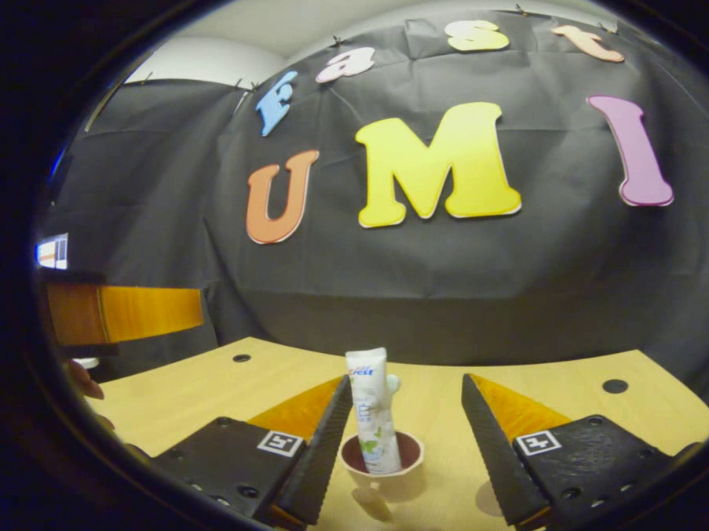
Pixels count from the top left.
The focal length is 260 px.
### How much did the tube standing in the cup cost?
Can't tell from the photo

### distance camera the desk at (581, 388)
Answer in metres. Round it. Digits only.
0.24

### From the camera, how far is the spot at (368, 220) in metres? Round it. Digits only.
0.55

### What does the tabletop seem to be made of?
Light-coloured wood

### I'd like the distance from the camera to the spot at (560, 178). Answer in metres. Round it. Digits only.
0.33

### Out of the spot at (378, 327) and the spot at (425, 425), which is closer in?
spot at (425, 425)

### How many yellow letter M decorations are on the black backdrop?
Just one

